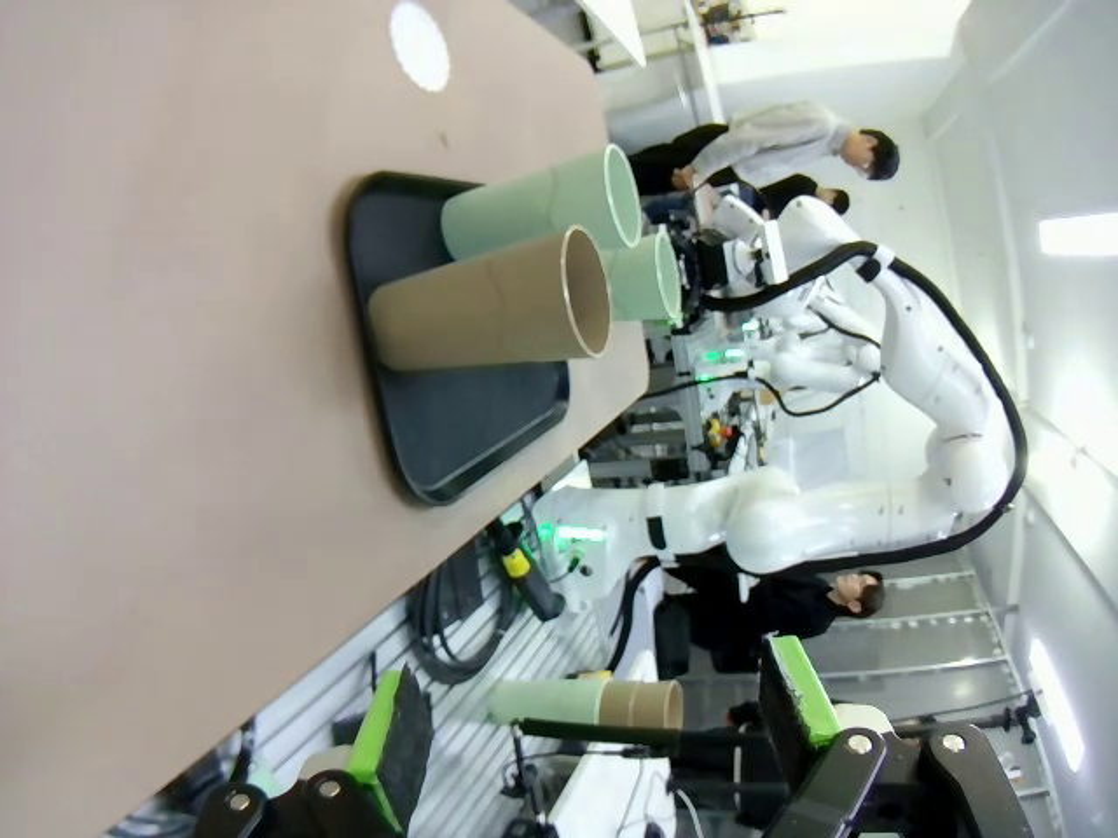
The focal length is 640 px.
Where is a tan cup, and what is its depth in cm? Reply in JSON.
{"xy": [530, 301], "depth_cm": 37.4}
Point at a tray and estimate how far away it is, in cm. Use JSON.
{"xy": [451, 423], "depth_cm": 52.8}
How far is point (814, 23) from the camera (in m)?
3.336
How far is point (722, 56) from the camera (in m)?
3.587
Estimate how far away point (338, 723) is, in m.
0.550
